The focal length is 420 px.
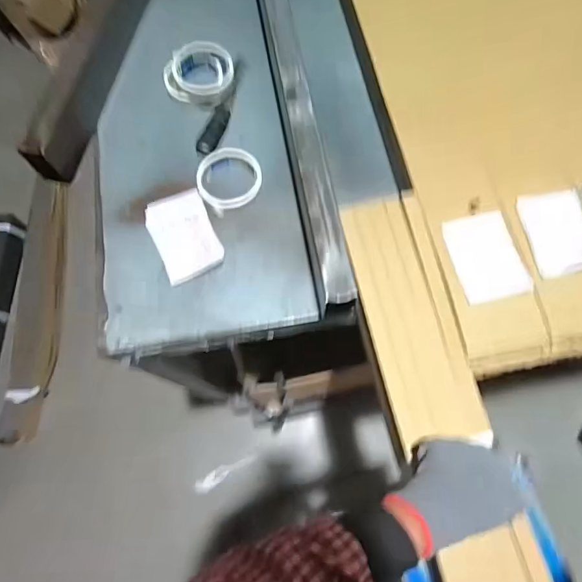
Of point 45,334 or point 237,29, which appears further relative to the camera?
point 45,334

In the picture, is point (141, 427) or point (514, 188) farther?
point (141, 427)

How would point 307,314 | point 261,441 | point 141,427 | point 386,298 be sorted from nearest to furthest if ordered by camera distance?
point 386,298 < point 307,314 < point 261,441 < point 141,427

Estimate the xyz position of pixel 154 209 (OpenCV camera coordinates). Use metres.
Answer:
(-0.199, -0.118, 0.615)

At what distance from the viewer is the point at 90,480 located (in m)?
1.45

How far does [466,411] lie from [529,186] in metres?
0.30

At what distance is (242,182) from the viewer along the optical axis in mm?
621

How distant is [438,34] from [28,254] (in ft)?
4.82

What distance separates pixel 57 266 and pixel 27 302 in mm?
155

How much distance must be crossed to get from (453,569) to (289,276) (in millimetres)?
376

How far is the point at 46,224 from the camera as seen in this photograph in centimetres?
153.1

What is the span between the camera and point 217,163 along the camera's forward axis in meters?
0.63

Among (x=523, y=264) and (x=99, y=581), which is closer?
(x=523, y=264)

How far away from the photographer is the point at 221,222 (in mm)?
603

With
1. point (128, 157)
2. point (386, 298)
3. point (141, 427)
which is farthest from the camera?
point (141, 427)

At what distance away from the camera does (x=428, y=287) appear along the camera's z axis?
51.2 cm

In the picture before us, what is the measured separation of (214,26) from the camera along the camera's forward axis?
729 millimetres

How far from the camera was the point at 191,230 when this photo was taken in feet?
1.98

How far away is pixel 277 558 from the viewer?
0.30m

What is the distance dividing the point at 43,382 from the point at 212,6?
3.969 feet

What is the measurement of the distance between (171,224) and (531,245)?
476 millimetres

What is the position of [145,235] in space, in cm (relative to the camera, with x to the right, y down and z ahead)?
(-20.7, -7.8, 60.3)

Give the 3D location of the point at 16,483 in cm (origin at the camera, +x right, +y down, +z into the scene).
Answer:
(-89.4, 62.7, 136.4)
